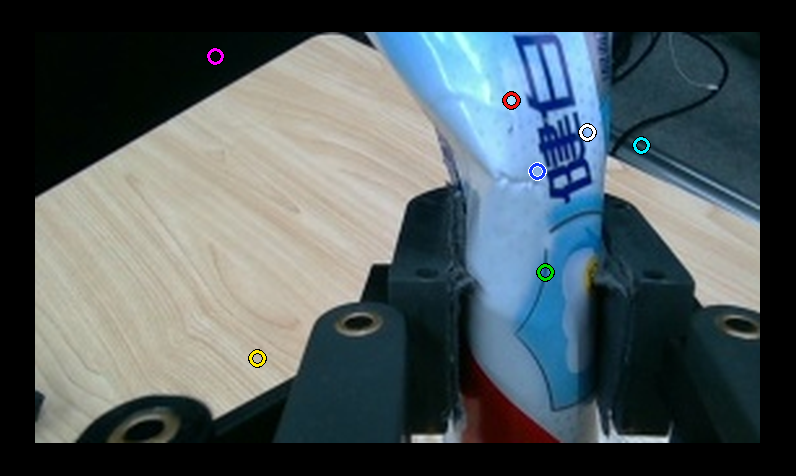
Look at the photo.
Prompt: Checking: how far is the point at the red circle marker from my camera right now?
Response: 74 millimeters

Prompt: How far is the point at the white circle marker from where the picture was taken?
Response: 77 millimeters

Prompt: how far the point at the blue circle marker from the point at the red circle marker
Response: 10 millimeters

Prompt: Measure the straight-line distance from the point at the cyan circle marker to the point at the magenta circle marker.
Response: 992 millimeters

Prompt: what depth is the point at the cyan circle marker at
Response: 1314 millimeters

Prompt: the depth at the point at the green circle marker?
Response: 79 millimeters

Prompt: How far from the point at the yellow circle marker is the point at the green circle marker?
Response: 288 millimeters

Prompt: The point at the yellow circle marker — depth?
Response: 340 millimeters

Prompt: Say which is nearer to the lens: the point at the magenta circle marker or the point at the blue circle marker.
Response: the point at the blue circle marker

